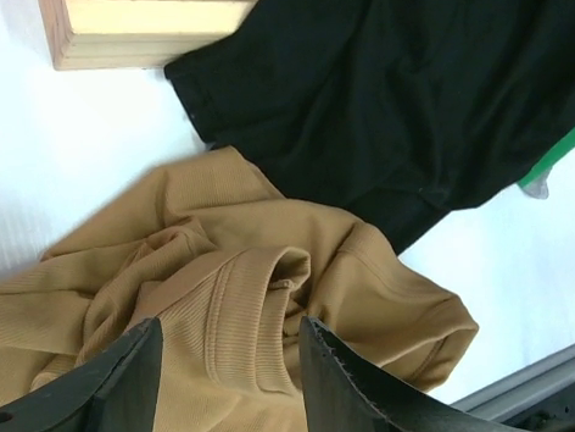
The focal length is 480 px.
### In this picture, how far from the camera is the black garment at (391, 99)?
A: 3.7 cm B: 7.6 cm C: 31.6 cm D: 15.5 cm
C

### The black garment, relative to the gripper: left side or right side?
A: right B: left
A

